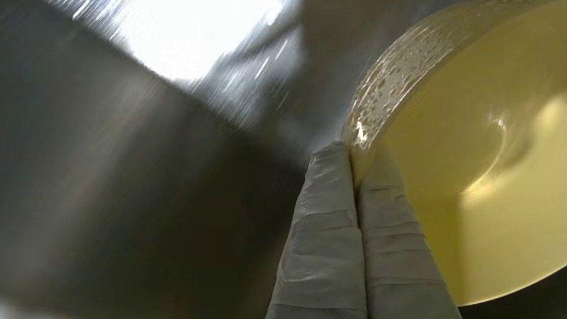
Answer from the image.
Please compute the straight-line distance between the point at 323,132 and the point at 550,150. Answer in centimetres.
20.2 cm

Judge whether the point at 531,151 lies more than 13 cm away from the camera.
Yes

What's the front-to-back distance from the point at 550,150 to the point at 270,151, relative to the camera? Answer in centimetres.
15.3 cm

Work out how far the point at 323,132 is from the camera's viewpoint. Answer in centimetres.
35.3 cm

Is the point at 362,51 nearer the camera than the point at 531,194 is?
No

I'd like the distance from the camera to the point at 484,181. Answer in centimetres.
18.9 cm

